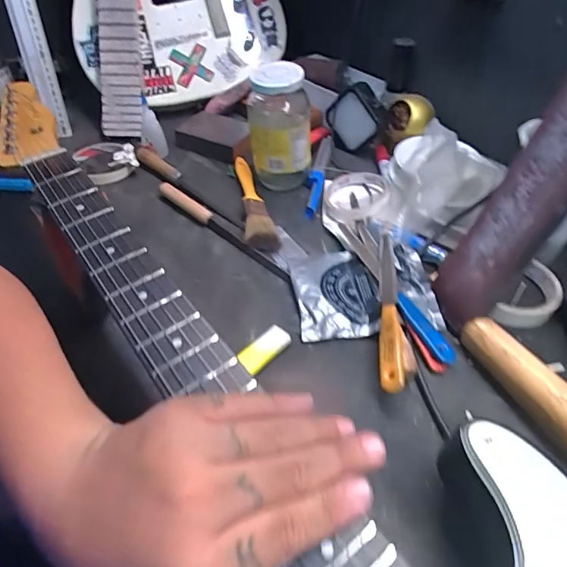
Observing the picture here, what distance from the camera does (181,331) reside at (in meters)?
0.292

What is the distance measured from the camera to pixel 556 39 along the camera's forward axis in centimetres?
69.7

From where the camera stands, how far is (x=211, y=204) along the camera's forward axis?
54.3 centimetres

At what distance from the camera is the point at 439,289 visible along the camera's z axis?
0.404 m

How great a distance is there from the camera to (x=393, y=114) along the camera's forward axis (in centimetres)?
59.6

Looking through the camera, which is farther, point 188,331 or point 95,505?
point 188,331

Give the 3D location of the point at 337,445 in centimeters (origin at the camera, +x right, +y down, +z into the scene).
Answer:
(2.9, 8.7, 23.7)

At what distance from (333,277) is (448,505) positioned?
22.6 centimetres

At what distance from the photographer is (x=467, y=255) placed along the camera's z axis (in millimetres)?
385

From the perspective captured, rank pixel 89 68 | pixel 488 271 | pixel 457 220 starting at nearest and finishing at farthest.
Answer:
pixel 488 271
pixel 457 220
pixel 89 68

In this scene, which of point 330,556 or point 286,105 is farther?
point 286,105

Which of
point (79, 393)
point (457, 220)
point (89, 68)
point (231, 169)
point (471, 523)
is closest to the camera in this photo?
point (471, 523)

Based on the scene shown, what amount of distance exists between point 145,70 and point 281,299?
18.48 inches

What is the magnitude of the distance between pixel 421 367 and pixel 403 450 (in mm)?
81

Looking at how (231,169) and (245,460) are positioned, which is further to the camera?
(231,169)

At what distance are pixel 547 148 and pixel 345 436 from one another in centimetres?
25.1

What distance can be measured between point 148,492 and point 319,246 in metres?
0.334

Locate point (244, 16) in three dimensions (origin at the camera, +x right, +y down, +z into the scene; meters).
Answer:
(-0.067, -0.457, 0.756)

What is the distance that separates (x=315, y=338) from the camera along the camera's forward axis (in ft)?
1.311

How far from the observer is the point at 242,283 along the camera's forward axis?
1.518ft

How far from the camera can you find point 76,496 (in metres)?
0.227

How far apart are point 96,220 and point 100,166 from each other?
27.9 centimetres

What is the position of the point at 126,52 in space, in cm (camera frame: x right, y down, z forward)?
(-22.4, -32.9, 63.0)
